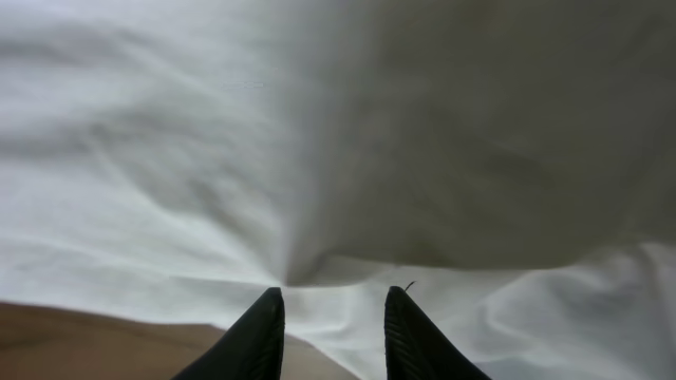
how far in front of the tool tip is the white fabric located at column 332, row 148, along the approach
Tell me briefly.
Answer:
4.6 centimeters along the approach axis.
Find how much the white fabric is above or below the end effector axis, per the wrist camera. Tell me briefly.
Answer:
Jog 3.3 centimeters up.
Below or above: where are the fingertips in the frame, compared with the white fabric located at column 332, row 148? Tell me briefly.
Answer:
The fingertips appear below the white fabric located at column 332, row 148 in the frame.
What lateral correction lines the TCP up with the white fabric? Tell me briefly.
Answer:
About 0.1 centimeters left, I think.
